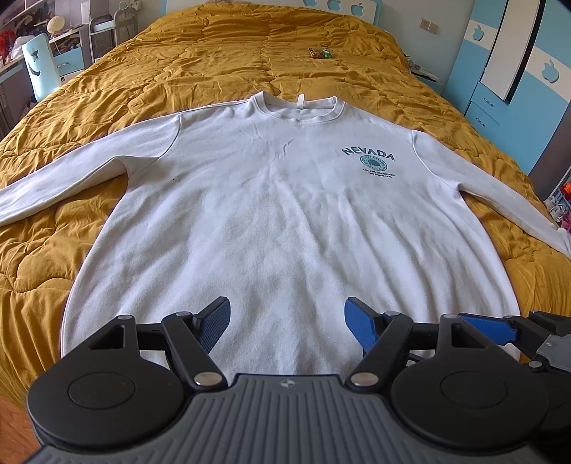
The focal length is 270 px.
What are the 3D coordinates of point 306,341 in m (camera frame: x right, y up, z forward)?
(0.016, -0.081, 0.200)

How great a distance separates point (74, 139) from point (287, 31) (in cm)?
134.8

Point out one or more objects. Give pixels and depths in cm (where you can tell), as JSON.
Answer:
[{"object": "word NEVADA", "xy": [370, 152], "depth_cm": 41.7}, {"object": "yellow quilt", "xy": [231, 60], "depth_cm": 79.9}, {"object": "pale chair", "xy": [41, 69]}, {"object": "white sweatshirt", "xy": [285, 221], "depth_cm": 29.6}, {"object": "blue wardrobe", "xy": [517, 79]}, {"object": "small colourful packet", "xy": [320, 53], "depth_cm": 98.9}]

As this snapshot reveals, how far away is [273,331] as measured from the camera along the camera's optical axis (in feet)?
0.666

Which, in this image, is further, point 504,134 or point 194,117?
point 504,134

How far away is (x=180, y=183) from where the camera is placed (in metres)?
0.324

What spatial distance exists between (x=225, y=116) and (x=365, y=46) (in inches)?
50.79

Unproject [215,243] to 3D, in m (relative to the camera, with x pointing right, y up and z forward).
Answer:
(-0.072, -0.004, 0.265)

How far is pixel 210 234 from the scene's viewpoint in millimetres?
274

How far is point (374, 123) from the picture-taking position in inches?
20.03

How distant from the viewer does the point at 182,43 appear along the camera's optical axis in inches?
39.88

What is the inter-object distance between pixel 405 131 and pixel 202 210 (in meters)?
0.455

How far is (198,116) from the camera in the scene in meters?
0.456

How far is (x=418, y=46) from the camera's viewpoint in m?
1.517

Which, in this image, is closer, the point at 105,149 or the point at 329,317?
the point at 329,317

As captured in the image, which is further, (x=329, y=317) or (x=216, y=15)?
(x=216, y=15)

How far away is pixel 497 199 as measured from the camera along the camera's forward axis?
340 mm

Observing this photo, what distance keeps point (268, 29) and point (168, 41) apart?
0.566 meters
